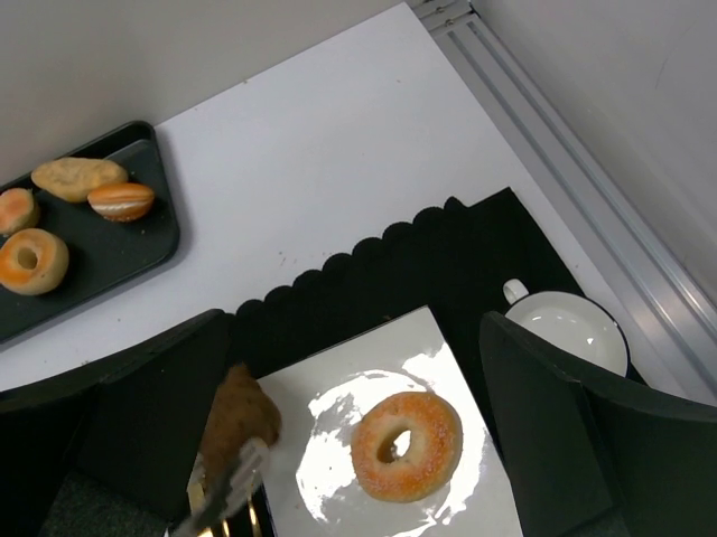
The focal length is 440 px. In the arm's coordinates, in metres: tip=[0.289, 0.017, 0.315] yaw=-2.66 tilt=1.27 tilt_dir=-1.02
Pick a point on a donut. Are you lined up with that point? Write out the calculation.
Donut: pixel (411, 476)
Spot straight below the gripper: (436, 397)
Gap right in the image ≈ -0.022 m
Gap up in the image ≈ -0.063 m
Image right, in the arm's axes = (cos(yaw), sin(yaw)) = (cos(-2.66), sin(-2.66)) = (-0.886, -0.463)
Image up, in the arm's axes = (-sin(yaw), cos(yaw)) = (0.463, -0.886)
Move = gap right * image right + gap up * image up = -0.022 * (-0.886, -0.463) + (-0.063) * (0.463, -0.886) = (-0.010, 0.066) m
Target = tip + move = (0.289, 0.017) + (-0.010, 0.066) = (0.279, 0.083) m
Length of the move = sqrt((-0.010)^2 + 0.066^2) = 0.067 m
Lined up (within 0.02 m)? 0.067 >= 0.02, so no
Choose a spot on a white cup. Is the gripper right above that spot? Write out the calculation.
White cup: pixel (566, 319)
Spot straight below the gripper: (436, 397)
Gap right in the image ≈ 0.117 m
Gap up in the image ≈ 0.063 m
Image right, in the arm's axes = (cos(yaw), sin(yaw)) = (cos(-2.66), sin(-2.66)) = (-0.886, -0.463)
Image up, in the arm's axes = (-sin(yaw), cos(yaw)) = (0.463, -0.886)
Move = gap right * image right + gap up * image up = 0.117 * (-0.886, -0.463) + 0.063 * (0.463, -0.886) = (-0.074, -0.110) m
Target = tip + move = (0.289, 0.017) + (-0.074, -0.110) = (0.215, -0.093) m
Length of the move = sqrt((-0.074)^2 + (-0.110)^2) = 0.133 m
Lined up (within 0.02 m)? 0.133 >= 0.02, so no
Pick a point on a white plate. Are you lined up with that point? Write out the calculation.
White plate: pixel (322, 394)
Spot straight below the gripper: (436, 397)
Gap right in the image ≈ -0.111 m
Gap up in the image ≈ 0.007 m
Image right, in the arm's axes = (cos(yaw), sin(yaw)) = (cos(-2.66), sin(-2.66)) = (-0.886, -0.463)
Image up, in the arm's axes = (-sin(yaw), cos(yaw)) = (0.463, -0.886)
Move = gap right * image right + gap up * image up = -0.111 * (-0.886, -0.463) + 0.007 * (0.463, -0.886) = (0.102, 0.045) m
Target = tip + move = (0.289, 0.017) + (0.102, 0.045) = (0.391, 0.062) m
Length of the move = sqrt(0.102^2 + 0.045^2) = 0.111 m
Lined up (within 0.02 m)? 0.111 >= 0.02, so no
